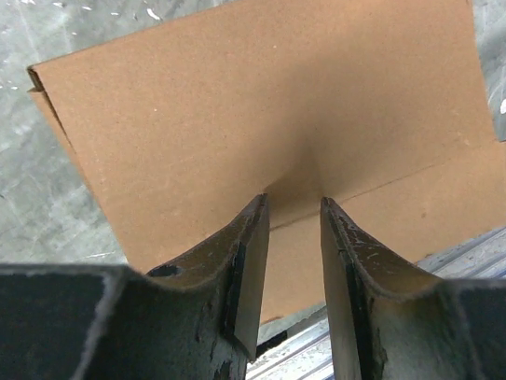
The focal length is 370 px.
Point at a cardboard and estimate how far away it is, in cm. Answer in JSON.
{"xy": [334, 85], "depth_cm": 14.8}
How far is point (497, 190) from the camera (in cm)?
17.8
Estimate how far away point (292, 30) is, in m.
0.14
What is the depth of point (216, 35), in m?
0.14
